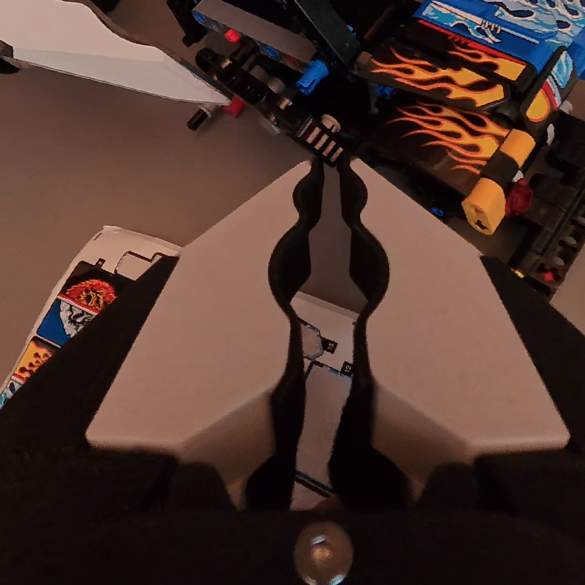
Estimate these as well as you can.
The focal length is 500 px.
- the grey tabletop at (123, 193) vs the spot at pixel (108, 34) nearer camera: The spot at pixel (108, 34)
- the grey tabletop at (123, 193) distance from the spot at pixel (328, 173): 3.7 inches
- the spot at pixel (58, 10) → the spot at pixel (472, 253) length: 5.4 inches
